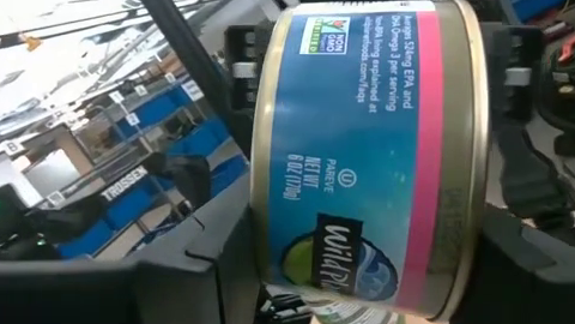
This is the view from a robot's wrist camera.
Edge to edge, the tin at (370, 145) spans 4.5 cm.
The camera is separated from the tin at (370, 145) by 7.5 cm.
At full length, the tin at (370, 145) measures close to 6.7 cm.
